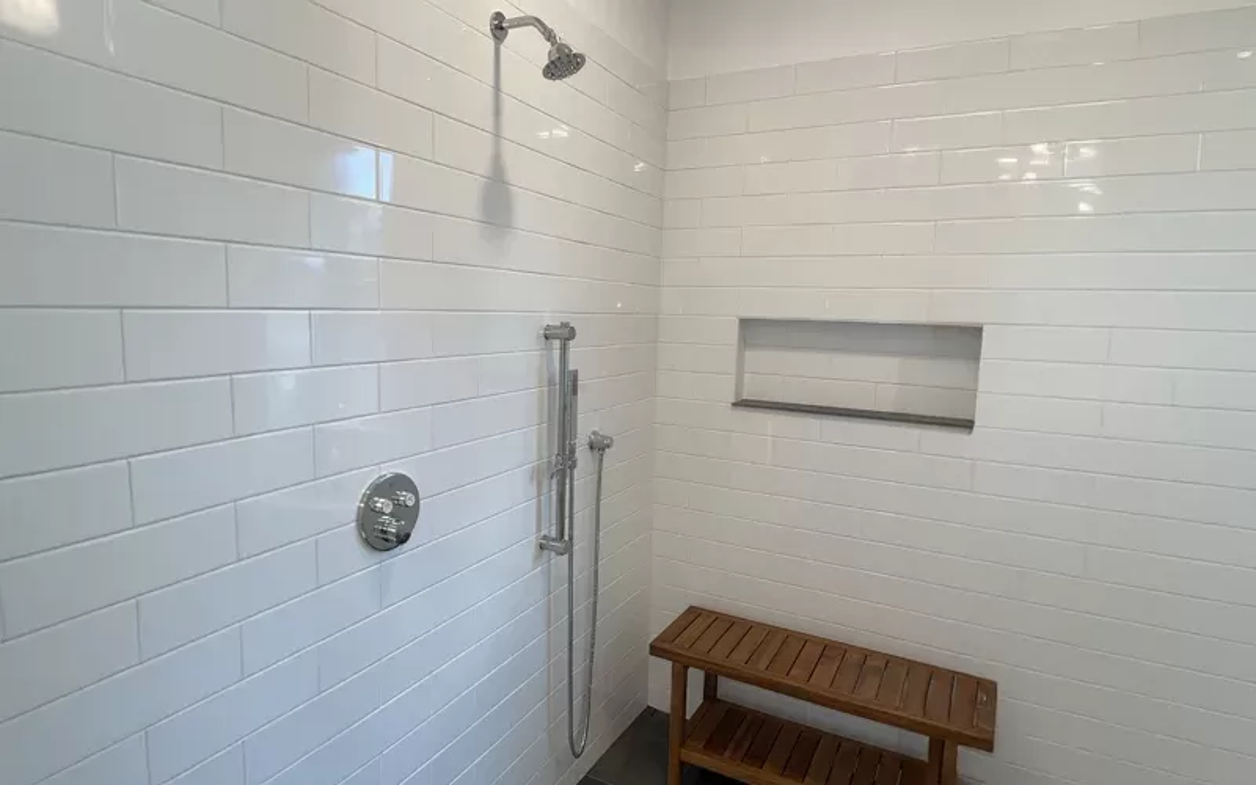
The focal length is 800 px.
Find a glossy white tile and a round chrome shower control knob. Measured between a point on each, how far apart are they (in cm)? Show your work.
Glossy white tile: at (209, 204), depth ≈ 123.5 cm
Round chrome shower control knob: at (388, 512), depth ≈ 156.0 cm
Difference across the image ≈ 55.3 cm
Depth difference = 156.0 − 123.5 = 32.5 cm
Distance = √(difference across the image² + depth difference²) = √(55.3² + 32.5²) = 64.1 cm
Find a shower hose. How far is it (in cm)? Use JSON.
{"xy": [592, 631], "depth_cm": 227.0}
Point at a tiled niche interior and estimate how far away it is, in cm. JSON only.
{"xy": [861, 369], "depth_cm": 243.7}
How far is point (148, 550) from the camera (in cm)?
120.1
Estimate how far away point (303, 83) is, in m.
1.35
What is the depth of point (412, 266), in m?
1.58
